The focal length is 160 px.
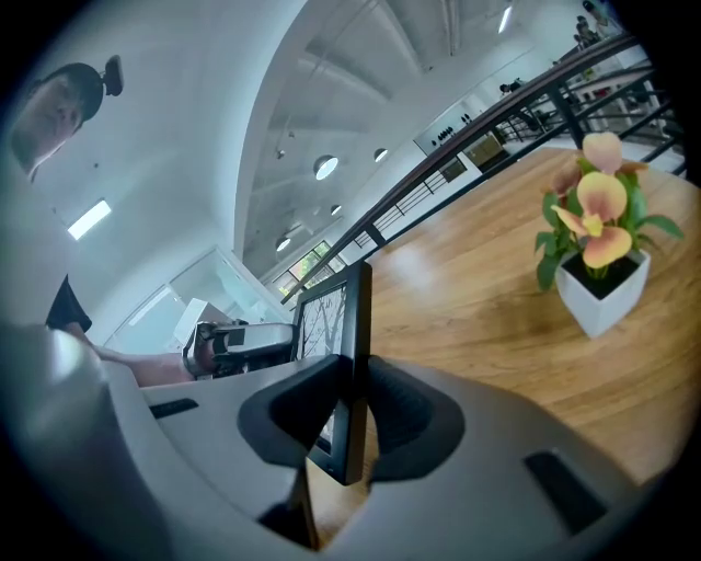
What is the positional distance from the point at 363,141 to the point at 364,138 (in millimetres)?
115

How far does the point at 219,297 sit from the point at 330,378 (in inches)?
116.90

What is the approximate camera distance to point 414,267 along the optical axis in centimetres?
45.4

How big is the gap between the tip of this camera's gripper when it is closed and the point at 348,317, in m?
0.027

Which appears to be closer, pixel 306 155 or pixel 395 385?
pixel 395 385

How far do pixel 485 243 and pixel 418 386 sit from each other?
0.344m

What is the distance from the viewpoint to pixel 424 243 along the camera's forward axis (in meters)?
0.532

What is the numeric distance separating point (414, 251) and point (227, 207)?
221.1cm

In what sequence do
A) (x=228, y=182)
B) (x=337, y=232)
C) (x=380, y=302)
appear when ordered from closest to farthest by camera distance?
(x=380, y=302)
(x=228, y=182)
(x=337, y=232)

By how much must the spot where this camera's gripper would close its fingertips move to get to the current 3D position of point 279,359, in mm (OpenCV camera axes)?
(-75, 40, 60)

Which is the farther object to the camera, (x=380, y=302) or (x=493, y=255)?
(x=380, y=302)

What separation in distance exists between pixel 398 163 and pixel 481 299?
19.855 feet

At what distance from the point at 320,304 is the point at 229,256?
2799 mm

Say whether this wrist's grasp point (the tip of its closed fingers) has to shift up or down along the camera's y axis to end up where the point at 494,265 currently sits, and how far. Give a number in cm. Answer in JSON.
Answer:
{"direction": "up", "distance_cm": 7.2}

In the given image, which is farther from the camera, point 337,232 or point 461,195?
point 337,232

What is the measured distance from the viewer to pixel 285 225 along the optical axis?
488.1 cm

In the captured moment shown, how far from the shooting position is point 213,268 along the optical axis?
2140mm

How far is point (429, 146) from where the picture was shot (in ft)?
14.449

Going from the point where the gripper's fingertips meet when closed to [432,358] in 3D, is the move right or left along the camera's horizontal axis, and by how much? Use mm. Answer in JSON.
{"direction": "right", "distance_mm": 115}

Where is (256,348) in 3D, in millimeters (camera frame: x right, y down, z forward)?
(-98, 73, 147)

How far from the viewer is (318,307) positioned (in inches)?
5.73

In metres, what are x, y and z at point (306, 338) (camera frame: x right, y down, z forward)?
(-0.043, 0.056, 0.144)

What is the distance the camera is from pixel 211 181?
150.4 cm

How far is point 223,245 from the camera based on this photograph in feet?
7.177

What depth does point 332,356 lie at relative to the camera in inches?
4.07

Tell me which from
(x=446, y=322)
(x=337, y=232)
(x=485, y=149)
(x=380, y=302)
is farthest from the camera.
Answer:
(x=337, y=232)

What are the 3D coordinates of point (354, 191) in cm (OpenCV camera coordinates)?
(5.4, -326.4, 587.9)
